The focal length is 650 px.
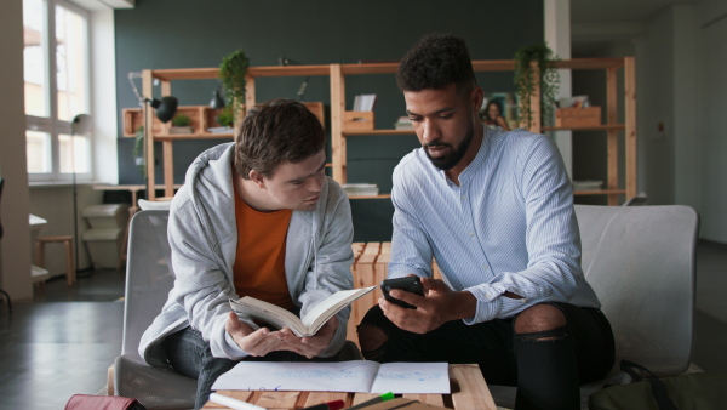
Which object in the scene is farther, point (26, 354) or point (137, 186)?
point (137, 186)

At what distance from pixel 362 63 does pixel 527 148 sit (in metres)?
3.43

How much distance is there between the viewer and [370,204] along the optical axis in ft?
22.9

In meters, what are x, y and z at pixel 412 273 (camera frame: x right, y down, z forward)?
(0.14, 0.19, 1.81)

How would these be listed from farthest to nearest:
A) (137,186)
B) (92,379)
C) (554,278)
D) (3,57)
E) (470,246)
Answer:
(137,186), (3,57), (92,379), (470,246), (554,278)

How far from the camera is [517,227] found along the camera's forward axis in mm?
1803

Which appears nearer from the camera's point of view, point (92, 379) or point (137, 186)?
point (92, 379)

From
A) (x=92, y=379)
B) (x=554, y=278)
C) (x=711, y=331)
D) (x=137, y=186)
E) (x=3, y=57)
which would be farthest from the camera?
(x=137, y=186)

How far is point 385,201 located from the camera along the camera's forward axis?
273 inches

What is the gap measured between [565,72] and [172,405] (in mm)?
6376

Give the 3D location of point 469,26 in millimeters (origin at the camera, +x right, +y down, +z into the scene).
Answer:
(1214, -2047, 7406)

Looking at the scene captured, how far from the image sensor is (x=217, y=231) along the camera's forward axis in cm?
169

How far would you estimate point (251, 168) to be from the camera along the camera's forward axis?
164 centimetres

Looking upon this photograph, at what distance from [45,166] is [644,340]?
21.8 ft

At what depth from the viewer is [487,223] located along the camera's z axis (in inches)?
72.0

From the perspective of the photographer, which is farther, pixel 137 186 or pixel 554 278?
pixel 137 186

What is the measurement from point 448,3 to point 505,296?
6.46 meters

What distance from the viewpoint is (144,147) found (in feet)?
21.8

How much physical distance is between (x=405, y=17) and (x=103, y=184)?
4035mm

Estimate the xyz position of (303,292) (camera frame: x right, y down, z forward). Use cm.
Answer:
(-17, 24, 180)

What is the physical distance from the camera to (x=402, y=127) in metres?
5.30

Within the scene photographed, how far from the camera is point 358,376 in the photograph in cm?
128

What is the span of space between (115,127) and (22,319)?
3.87m
